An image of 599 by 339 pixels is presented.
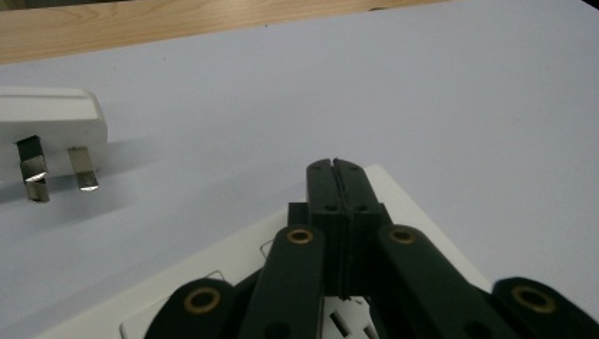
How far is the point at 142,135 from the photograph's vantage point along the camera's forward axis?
0.506 feet

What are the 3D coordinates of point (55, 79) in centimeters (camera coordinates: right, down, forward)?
(-13.1, -4.8, 16.7)

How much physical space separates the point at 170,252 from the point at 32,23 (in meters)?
0.22

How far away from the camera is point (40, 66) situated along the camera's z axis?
0.17 meters

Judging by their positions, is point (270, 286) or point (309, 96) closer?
point (270, 286)

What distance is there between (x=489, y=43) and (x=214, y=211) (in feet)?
0.90

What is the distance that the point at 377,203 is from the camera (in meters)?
0.08

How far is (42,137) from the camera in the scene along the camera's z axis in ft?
0.36

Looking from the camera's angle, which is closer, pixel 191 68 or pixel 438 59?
pixel 191 68

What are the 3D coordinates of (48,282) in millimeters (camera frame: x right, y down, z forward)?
(-89, 40, 109)

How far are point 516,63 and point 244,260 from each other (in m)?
0.28

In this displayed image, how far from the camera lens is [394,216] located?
118 millimetres

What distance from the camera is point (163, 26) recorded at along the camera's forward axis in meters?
0.25

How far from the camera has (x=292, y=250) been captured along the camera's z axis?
6.4cm

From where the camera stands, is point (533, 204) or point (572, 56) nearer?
point (533, 204)

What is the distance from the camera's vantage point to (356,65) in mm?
217

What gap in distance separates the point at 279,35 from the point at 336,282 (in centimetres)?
19.4

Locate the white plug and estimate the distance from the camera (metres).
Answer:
(45, 132), 0.110 metres
